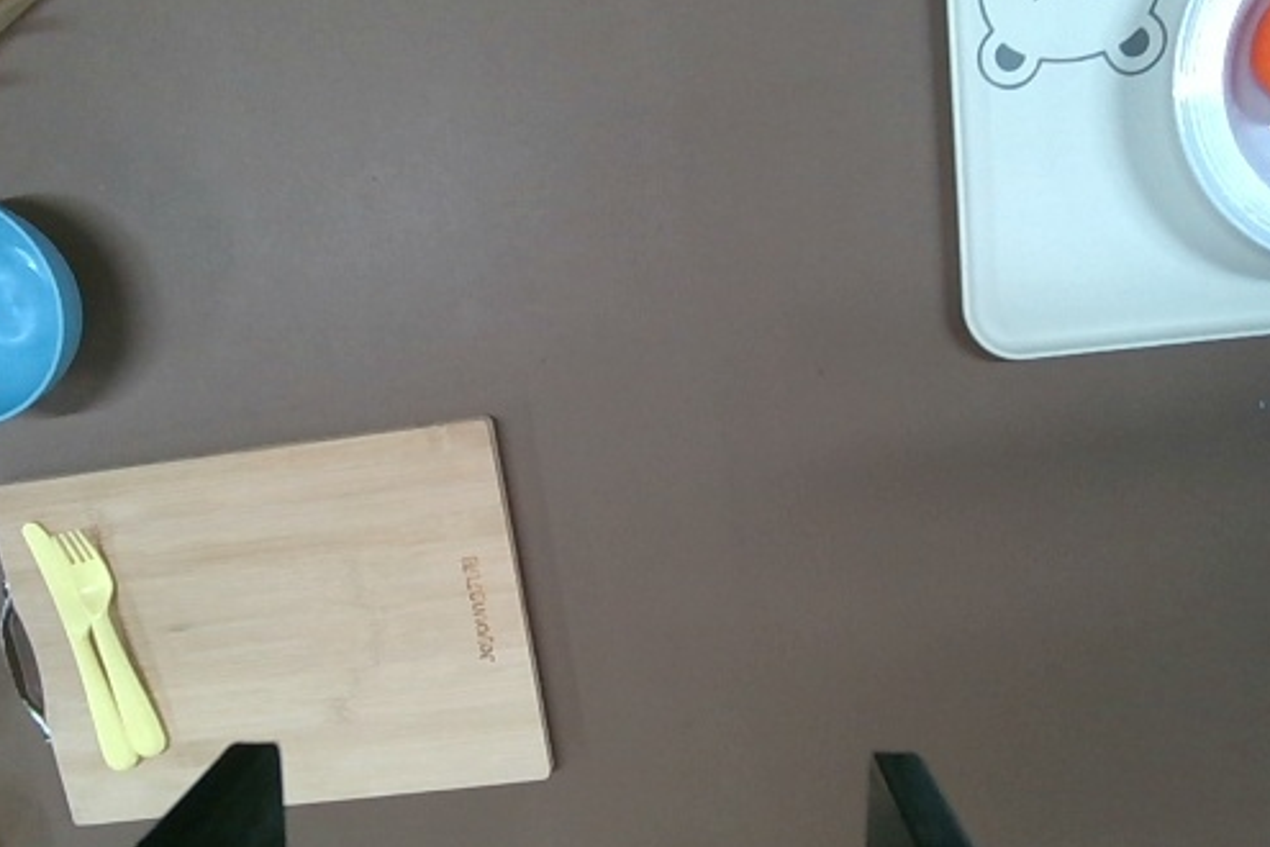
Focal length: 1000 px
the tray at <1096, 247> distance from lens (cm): 57.5
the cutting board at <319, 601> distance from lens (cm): 62.7
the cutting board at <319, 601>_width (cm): 32.6
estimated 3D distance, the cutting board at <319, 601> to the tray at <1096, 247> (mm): 517
